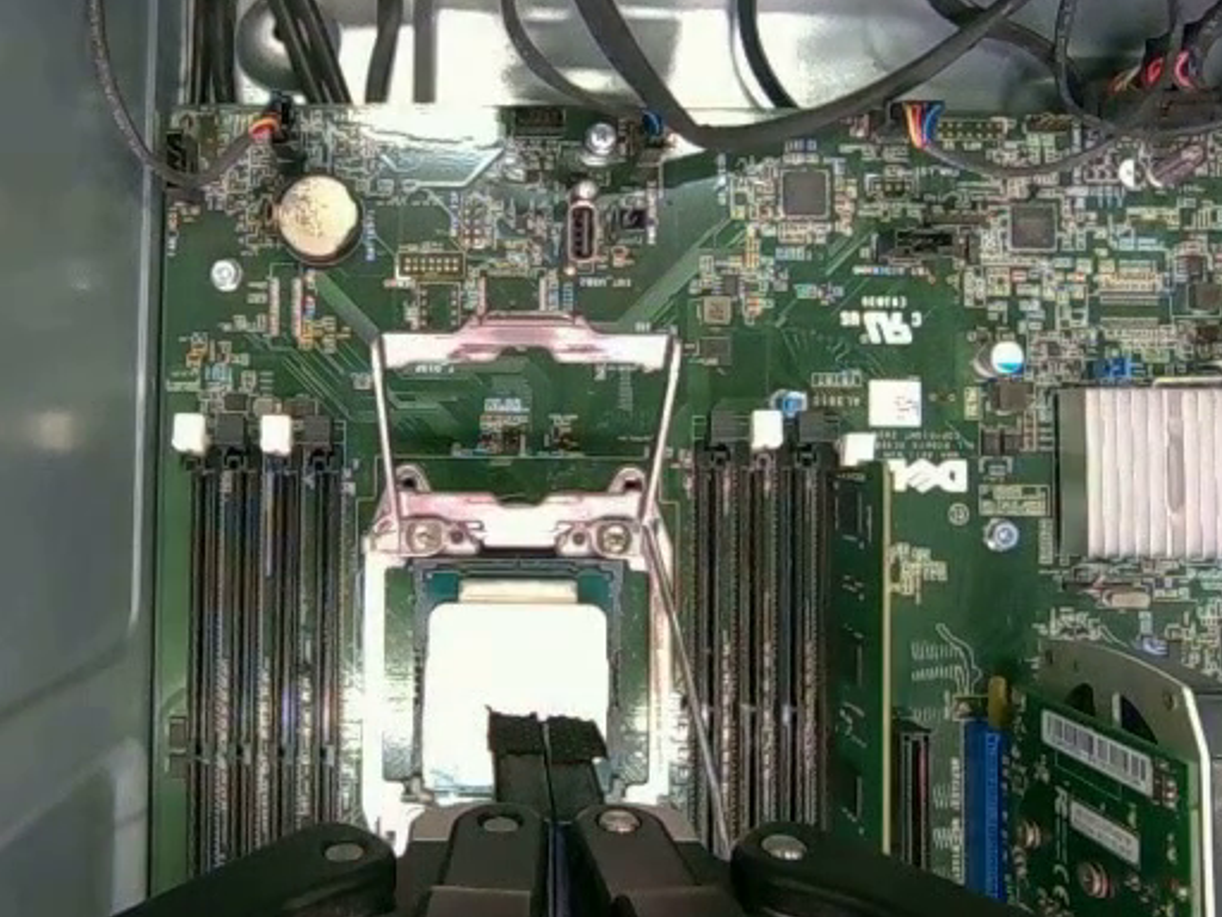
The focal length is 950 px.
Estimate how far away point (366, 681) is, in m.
0.235
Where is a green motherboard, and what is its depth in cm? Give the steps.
Pixel: (855, 345)
Endpoints: (161, 496), (1099, 511)
Size in pixels = √((1099 − 161)² + (511 − 496)²) = 938 px
Physical size ≈ 23.1 cm
Distance = focal length × physical size ÷ size in pixels = 950 × 23.1 ÷ 938 = 23.4 cm
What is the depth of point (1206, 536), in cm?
22.9
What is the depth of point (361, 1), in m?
0.261
